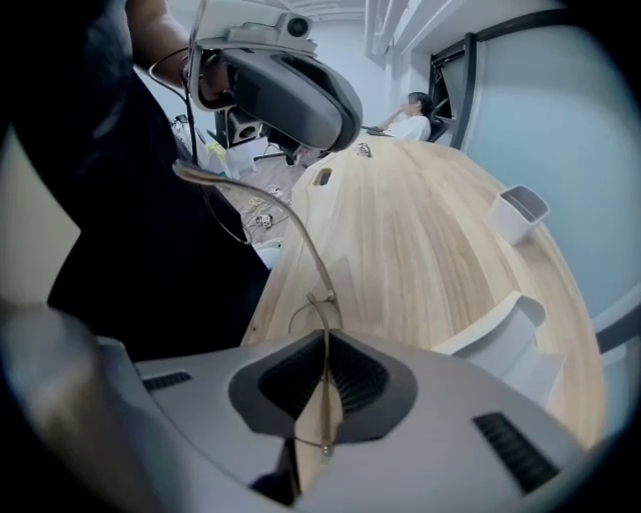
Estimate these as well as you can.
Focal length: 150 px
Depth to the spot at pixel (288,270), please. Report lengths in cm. 18.4 centimeters
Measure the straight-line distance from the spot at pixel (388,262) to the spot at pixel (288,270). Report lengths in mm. 124 millimeters
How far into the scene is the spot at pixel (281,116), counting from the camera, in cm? 6.3 centimeters
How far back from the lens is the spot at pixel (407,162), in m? 0.417 meters
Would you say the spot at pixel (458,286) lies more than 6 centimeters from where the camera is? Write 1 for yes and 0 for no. 1
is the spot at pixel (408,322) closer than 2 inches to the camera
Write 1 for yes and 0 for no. 0
